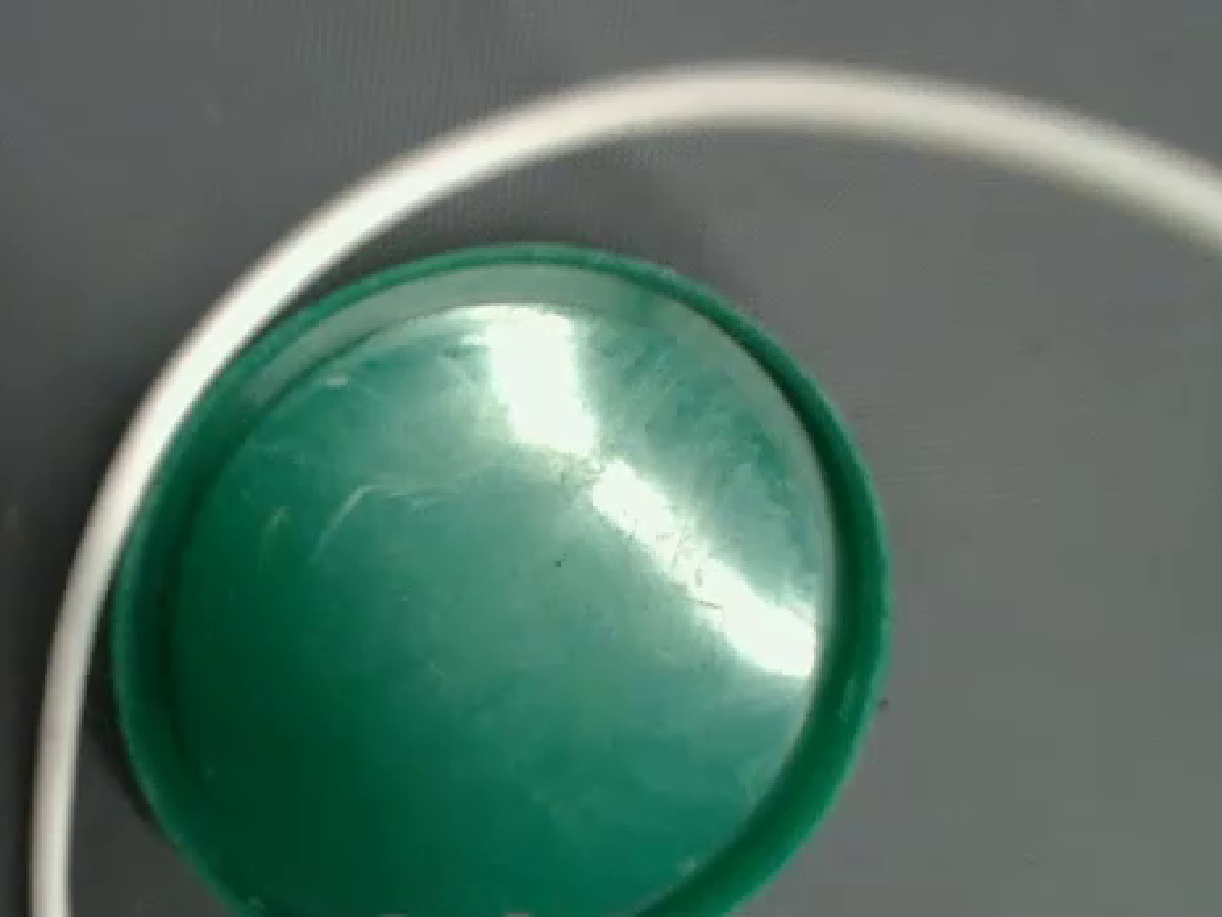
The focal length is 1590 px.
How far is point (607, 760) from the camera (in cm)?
19.4
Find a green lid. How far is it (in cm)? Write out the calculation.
Position in the image: (499, 594)
Edge pixels: (112, 592), (891, 610)
Size in pixels = sqrt((891 - 112)**2 + (610 - 592)**2) = 779 px
True size ~ 9.2 cm
Depth = focal length * true size / size in pixels = 1590 * 9.2 / 779 = 18.8 cm
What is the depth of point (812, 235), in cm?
18.1
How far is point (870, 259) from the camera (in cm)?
18.2
